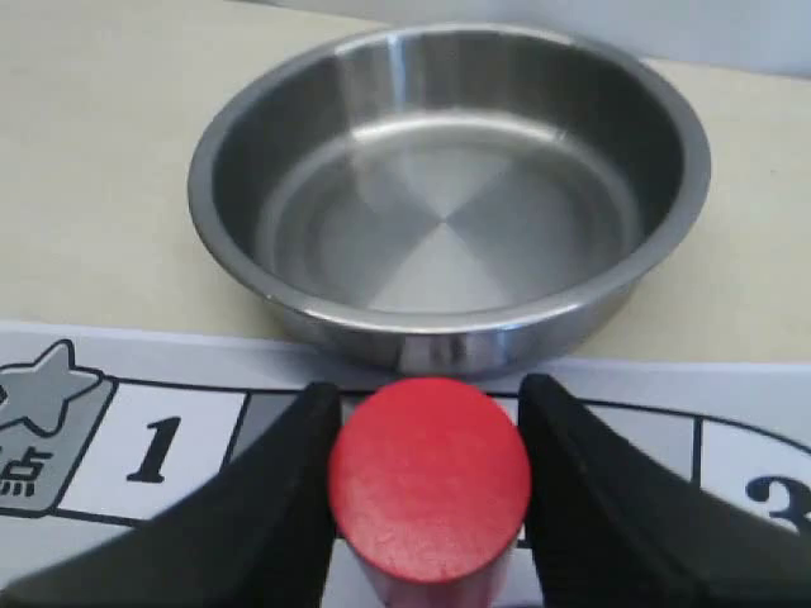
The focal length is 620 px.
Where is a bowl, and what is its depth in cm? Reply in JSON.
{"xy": [444, 190], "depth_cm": 27.2}
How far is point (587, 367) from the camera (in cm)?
20.4
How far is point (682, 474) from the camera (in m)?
0.18
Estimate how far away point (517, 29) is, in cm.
27.6
